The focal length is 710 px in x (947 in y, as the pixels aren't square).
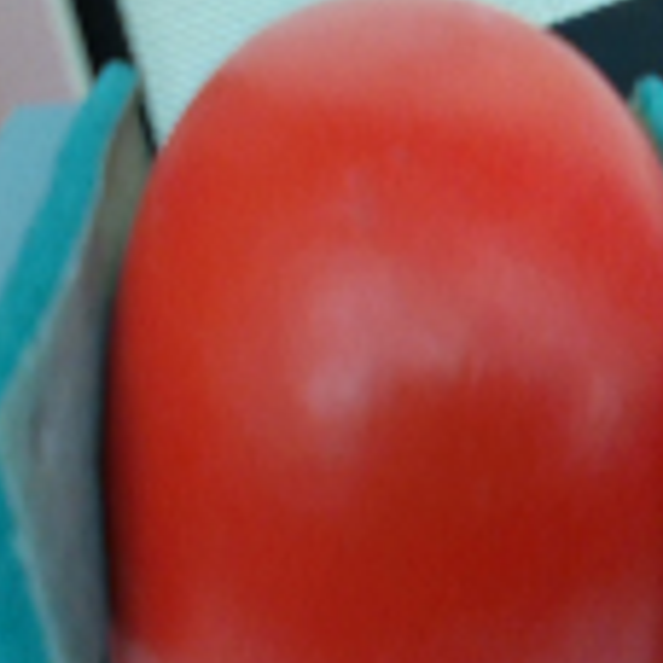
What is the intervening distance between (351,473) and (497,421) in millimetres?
11

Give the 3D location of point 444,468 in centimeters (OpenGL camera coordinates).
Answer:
(0.8, -0.8, -5.3)

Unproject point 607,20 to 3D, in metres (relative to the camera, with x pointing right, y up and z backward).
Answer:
(0.089, 0.075, -0.232)

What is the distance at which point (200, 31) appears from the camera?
0.854 ft

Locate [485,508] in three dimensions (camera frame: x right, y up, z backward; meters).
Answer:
(0.012, -0.010, -0.054)

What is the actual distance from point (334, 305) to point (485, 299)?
11 mm

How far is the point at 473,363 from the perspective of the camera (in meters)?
0.052

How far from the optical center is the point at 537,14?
0.230m

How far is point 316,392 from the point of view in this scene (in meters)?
0.053

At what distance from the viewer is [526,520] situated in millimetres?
54

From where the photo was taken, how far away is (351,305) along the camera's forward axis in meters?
0.053

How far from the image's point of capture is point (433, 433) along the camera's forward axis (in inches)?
2.07

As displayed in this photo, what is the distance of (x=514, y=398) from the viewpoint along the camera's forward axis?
0.174 feet

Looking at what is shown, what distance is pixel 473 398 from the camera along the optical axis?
0.052m
